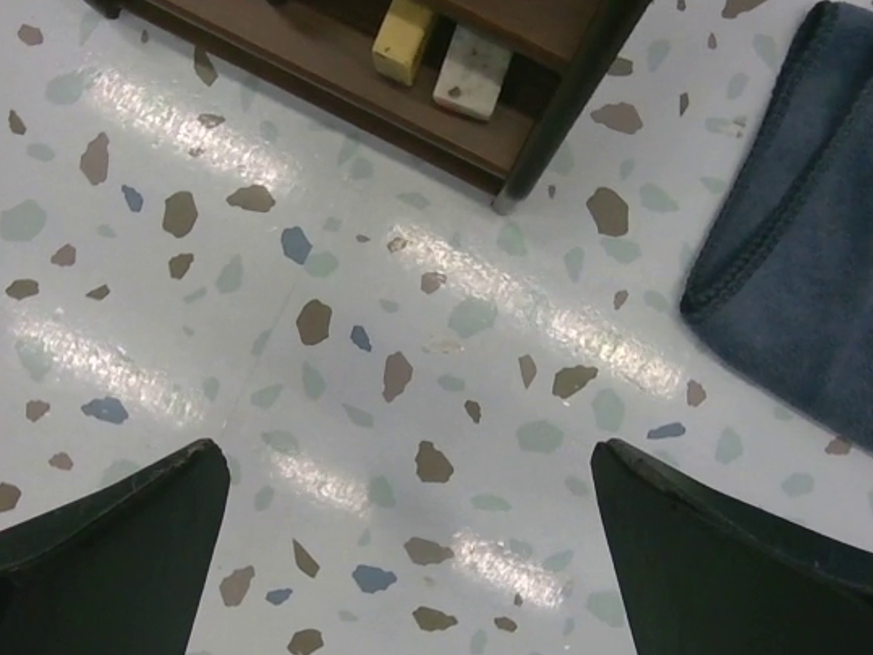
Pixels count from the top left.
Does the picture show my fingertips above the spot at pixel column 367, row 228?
no
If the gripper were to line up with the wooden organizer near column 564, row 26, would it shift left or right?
right
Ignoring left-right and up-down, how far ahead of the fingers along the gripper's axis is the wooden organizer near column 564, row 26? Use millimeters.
101
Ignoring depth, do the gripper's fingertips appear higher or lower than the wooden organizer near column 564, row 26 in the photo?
lower
